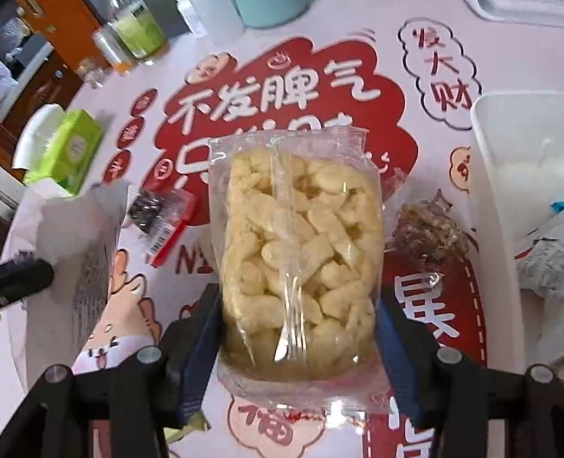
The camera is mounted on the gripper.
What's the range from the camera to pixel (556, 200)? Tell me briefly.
Pixel (556, 200) sits about 0.22 metres away.
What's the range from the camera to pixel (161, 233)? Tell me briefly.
Pixel (161, 233) sits about 0.35 metres away.
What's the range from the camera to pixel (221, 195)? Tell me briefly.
Pixel (221, 195) sits about 0.12 metres away.
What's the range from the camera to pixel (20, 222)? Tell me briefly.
Pixel (20, 222) sits about 0.49 metres away.
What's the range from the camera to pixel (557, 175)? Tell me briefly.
Pixel (557, 175) sits about 0.22 metres away.
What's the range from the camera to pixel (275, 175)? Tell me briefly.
Pixel (275, 175) sits about 0.12 metres away.
